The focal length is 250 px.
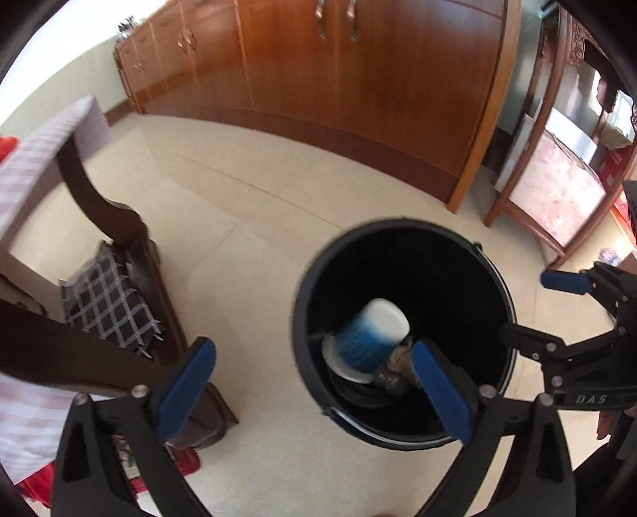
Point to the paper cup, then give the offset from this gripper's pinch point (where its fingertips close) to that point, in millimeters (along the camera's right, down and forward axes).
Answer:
(372,332), offset (66, 32, 123)

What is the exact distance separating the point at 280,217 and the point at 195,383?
56.2 cm

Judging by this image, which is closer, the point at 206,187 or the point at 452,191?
the point at 452,191

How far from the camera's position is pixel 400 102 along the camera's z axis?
464 millimetres

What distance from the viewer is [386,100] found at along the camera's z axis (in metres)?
0.483

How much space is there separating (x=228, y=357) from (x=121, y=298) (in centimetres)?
24.7

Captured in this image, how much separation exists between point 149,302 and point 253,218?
0.339 metres

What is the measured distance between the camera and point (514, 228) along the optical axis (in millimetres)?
585

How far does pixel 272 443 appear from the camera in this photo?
347mm

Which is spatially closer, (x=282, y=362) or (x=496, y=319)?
(x=496, y=319)

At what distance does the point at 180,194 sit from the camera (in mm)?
696

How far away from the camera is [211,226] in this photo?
61.1cm

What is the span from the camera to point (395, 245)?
0.291 metres

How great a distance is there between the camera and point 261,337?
45.2cm

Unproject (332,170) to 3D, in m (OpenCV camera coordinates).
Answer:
(0.065, -0.317, 0.713)

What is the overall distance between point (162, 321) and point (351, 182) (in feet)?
1.976

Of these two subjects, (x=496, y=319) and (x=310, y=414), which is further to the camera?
(x=310, y=414)

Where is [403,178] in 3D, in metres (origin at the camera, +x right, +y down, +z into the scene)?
(0.275, -0.277, 0.653)
